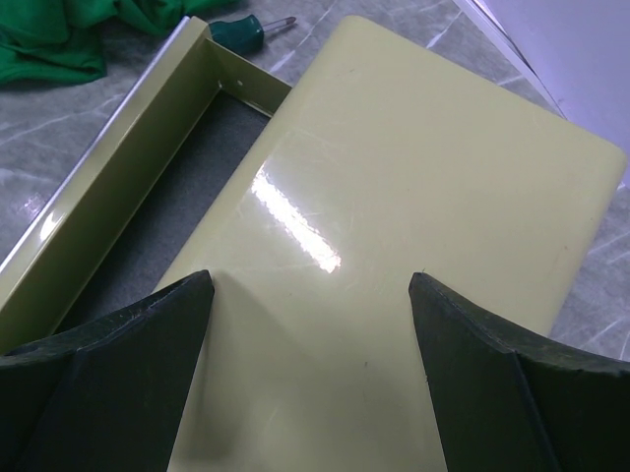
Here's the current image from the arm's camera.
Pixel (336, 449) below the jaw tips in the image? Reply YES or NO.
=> YES
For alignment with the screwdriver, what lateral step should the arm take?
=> left 6.9 cm
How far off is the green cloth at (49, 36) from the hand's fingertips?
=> 32.2 cm
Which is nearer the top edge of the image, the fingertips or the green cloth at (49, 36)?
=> the green cloth at (49, 36)
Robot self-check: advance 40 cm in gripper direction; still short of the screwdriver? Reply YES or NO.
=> NO
